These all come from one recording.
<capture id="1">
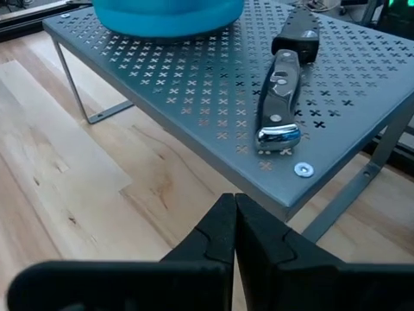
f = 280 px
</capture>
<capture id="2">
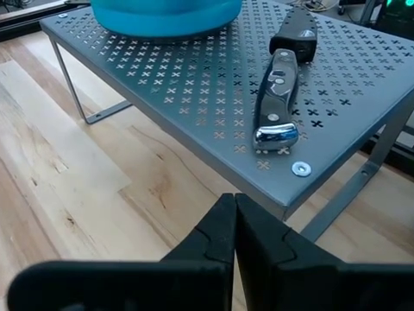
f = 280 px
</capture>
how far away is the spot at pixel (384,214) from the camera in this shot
27.6 centimeters
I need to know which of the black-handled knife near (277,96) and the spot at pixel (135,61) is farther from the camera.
The spot at pixel (135,61)
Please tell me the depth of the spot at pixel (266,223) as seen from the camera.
7.6 centimeters
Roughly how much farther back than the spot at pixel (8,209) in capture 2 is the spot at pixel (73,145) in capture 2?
6.8 centimeters
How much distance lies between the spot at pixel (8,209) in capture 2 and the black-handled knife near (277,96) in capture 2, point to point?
29.4 centimeters
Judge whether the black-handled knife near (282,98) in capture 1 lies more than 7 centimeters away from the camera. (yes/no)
Yes
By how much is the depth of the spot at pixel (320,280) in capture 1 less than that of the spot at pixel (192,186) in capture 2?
26.6 centimeters
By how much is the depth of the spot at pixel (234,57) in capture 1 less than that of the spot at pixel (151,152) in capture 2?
12.1 centimeters
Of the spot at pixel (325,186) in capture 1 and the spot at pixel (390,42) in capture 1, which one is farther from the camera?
The spot at pixel (325,186) in capture 1
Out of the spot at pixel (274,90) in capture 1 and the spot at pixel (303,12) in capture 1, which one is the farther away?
The spot at pixel (303,12) in capture 1
